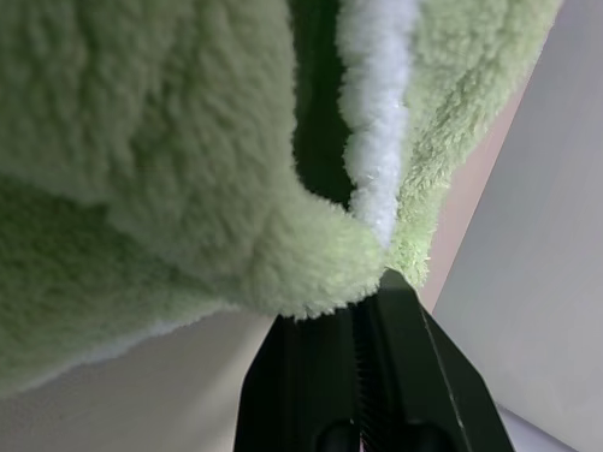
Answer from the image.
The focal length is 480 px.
the point at 390,78 to the point at 102,111 straight line (mm) ... 35
camera depth of the point at 110,279 (mm) ... 57
the point at 255,367 distance from lens (mm) ... 62
the point at 468,362 observed depth (mm) ... 67
camera depth of the point at 102,111 (mm) ... 51
viewer distance to the point at 390,78 (mm) ... 61
depth to the point at 525,3 (mm) ... 64
the point at 358,148 camera distance (mm) ... 66
